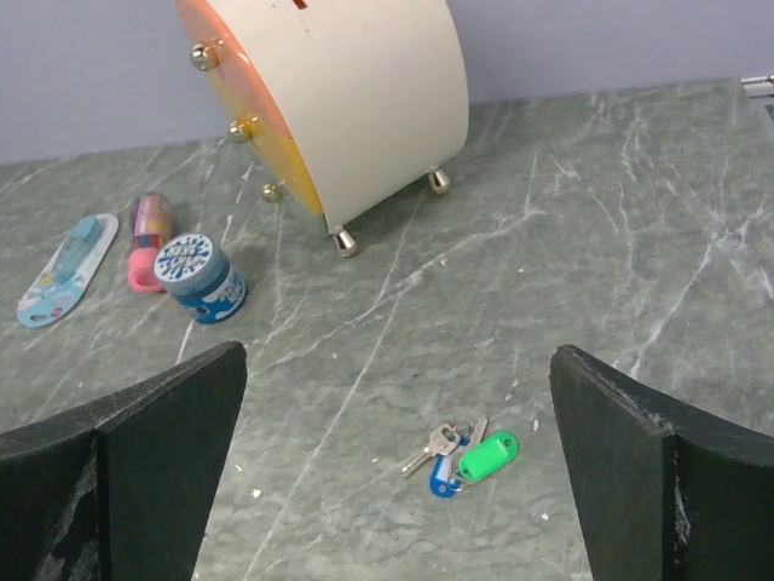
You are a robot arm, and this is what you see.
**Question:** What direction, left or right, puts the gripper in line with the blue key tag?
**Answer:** right

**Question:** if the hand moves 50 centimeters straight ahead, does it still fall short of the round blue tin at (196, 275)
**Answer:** no

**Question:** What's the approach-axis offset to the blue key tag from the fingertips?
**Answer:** about 5.8 centimeters

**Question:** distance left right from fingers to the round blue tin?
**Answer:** left: 19.8 centimeters

